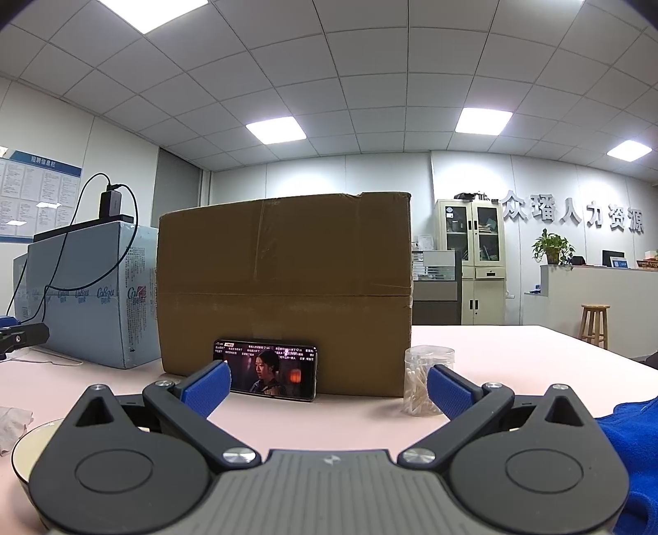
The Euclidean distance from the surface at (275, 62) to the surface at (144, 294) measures 250cm.
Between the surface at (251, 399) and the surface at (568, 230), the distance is 490cm.
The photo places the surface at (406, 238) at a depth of 41cm.
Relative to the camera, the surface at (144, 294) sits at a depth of 55cm.
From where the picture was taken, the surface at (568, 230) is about 351cm away.
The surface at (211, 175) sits 472cm from the camera.
